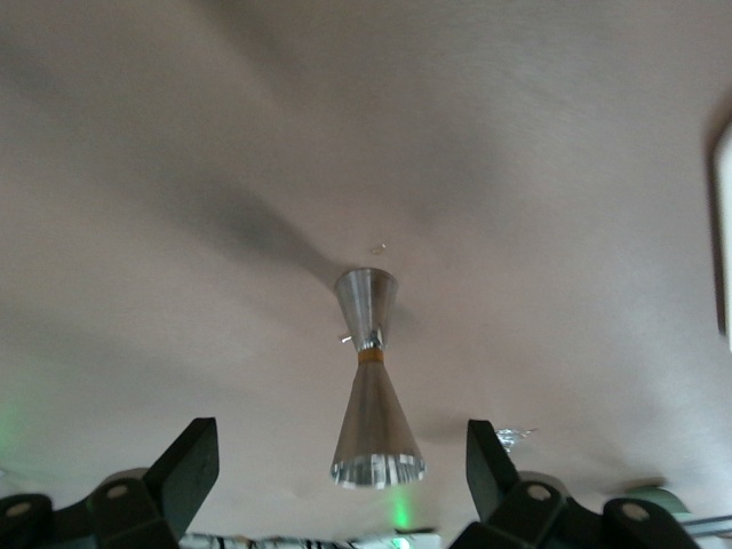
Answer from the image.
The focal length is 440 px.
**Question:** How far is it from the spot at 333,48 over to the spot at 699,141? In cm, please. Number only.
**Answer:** 18.5

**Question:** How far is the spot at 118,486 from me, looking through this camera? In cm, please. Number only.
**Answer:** 10.7

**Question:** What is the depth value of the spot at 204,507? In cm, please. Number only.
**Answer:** 70.7

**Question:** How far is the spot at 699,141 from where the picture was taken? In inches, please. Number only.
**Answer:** 8.6

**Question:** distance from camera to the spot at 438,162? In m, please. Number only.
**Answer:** 0.213

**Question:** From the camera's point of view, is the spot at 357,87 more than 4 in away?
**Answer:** Yes

